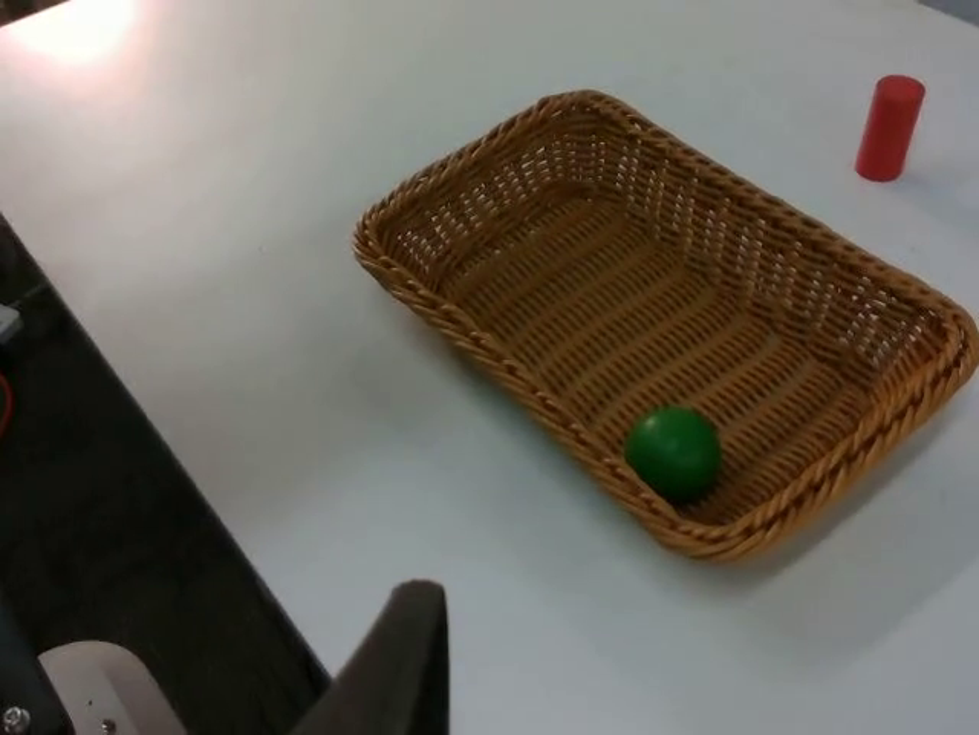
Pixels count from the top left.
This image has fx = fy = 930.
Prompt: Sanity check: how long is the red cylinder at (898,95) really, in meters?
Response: 0.07 m

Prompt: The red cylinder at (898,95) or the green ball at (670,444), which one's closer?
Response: the green ball

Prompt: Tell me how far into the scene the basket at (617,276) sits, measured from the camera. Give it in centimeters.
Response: 56 cm

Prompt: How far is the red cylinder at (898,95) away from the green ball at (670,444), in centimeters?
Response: 29 cm

